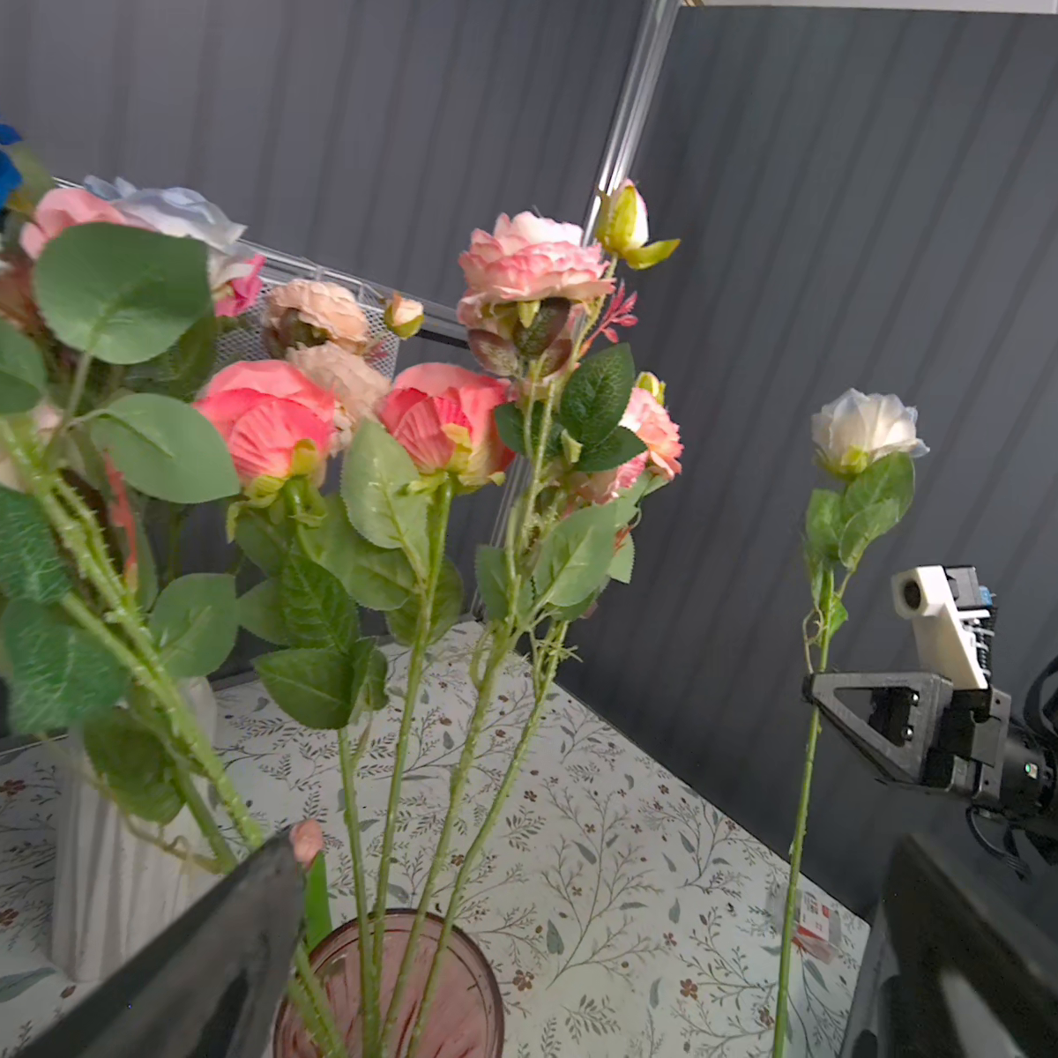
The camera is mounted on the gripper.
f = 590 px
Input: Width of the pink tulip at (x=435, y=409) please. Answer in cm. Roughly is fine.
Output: About 7 centimetres
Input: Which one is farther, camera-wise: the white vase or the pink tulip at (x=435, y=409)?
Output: The white vase
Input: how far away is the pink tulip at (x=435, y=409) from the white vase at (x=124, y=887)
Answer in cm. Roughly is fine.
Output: About 37 centimetres
